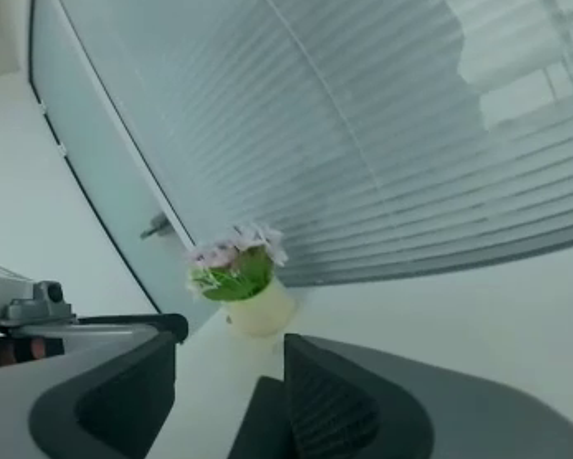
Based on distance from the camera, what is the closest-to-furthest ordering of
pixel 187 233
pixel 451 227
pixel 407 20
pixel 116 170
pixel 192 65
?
pixel 407 20, pixel 451 227, pixel 192 65, pixel 187 233, pixel 116 170

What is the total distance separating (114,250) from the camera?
124.7cm

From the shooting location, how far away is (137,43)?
0.413 metres

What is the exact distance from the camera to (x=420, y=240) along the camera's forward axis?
38.5 centimetres

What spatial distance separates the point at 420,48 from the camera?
251 mm

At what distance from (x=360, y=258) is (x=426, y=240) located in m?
0.119

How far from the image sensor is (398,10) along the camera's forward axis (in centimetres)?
23.5

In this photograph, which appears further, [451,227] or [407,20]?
[451,227]

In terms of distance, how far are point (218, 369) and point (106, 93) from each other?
0.780 meters

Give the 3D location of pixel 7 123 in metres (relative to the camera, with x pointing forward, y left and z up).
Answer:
(0.787, 1.568, 0.605)

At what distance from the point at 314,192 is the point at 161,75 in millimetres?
418

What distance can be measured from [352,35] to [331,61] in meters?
0.046

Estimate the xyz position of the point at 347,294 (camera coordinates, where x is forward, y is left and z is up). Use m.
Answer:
(0.449, -0.110, -0.116)

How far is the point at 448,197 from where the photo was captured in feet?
1.094

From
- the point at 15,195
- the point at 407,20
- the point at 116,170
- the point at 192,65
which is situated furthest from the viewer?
the point at 15,195

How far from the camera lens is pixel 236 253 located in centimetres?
42.9

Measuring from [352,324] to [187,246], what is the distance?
0.497 meters

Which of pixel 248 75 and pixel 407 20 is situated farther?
pixel 248 75

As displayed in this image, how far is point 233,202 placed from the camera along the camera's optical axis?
539 millimetres

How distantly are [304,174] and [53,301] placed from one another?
39.6 centimetres

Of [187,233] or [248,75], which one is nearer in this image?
[248,75]

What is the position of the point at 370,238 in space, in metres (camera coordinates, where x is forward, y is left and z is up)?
(0.428, -0.143, -0.016)

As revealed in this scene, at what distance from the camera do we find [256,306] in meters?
0.433
